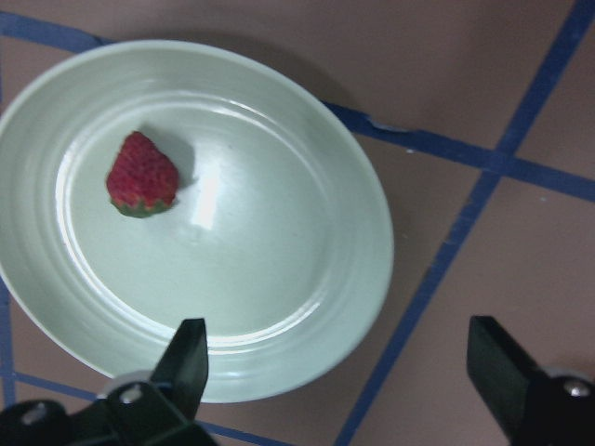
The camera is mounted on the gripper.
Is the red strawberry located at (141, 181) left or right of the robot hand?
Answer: The red strawberry located at (141, 181) is positioned to the gripper's left.
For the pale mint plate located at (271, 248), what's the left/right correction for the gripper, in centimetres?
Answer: Measured left/right from the fingertips, the pale mint plate located at (271, 248) sits 3.0 centimetres to the left.
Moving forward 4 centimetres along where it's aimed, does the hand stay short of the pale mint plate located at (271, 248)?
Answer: Yes.
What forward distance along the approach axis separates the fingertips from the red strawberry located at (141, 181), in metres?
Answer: Along the gripper's pointing direction, the red strawberry located at (141, 181) lies ahead of the fingertips by 0.042 metres.
